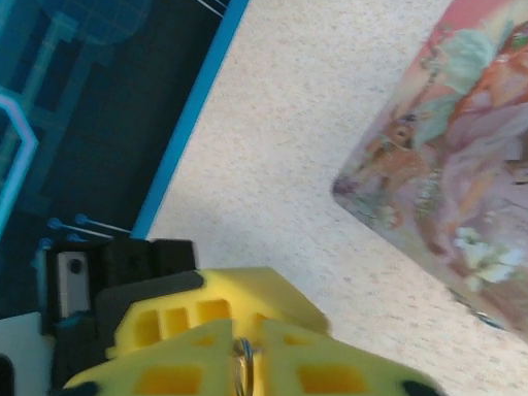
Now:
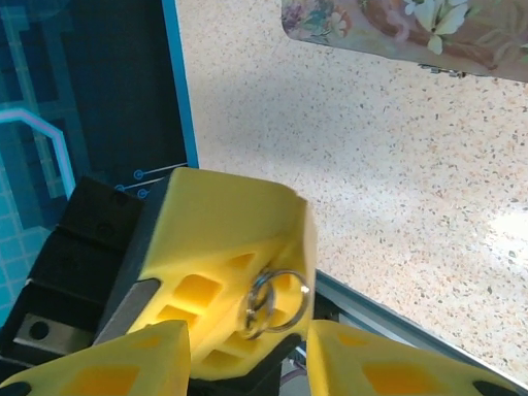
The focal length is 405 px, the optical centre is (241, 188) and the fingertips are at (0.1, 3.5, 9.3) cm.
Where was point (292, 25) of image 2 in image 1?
[342, 192]
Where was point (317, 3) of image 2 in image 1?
[375, 190]
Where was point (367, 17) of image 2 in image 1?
[418, 226]
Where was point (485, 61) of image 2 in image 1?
[513, 319]
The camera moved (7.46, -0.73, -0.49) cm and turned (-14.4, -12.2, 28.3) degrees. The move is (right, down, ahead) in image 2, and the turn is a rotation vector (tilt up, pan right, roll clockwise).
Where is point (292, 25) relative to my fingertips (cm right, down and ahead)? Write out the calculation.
Same point in image 1: (342, 192)
Lens distortion: small
With the camera's turn undone = (342, 192) rotated by (14.4, 12.2, -28.3) degrees = (406, 10)
Parallax in x = 406 - 292 = 114 px
Pixels from centre = 406 - 241 = 165 px
Depth = (focal length · move right - pixels from centre · move ahead) / parallax = (405 · 7.46 - 165 · (-0.49)) / 114 = (3021.3 - (-80.85)) / 114 = 3102.15 / 114 = 27.2 cm
Right of the camera ≈ 3.4 cm
Down from the camera ≈ -11.1 cm
Offset = (right, down, depth) - fingertips = (3.4, -11.1, 27.2) - (0.1, 3.5, 9.3) = (3.3, -14.6, 17.9) cm
Between the fingers? no
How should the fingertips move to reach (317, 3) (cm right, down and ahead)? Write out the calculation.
Same point in image 1: (375, 190)
Lens distortion: small
With the camera's turn undone = (375, 190) rotated by (14.4, 12.2, -28.3) degrees = (442, -14)
Parallax in x = 442 - 317 = 125 px
Pixels from centre = 442 - 241 = 201 px
Depth = (focal length · move right - pixels from centre · move ahead) / parallax = (405 · 7.46 - 201 · (-0.49)) / 125 = (3021.3 - (-98.49)) / 125 = 3119.79 / 125 = 25.0 cm
Right of the camera = (x - centre x) · depth / focal length = (317 - 241) · 25.0 / 405 = 4.7 cm
Down from the camera = (y - centre y) · depth / focal length = (3 - 188) · 25.0 / 405 = -11.4 cm
Offset = (right, down, depth) - fingertips = (4.7, -11.4, 25.0) - (0.1, 3.5, 9.3) = (4.6, -14.9, 15.7) cm
Between the fingers? no
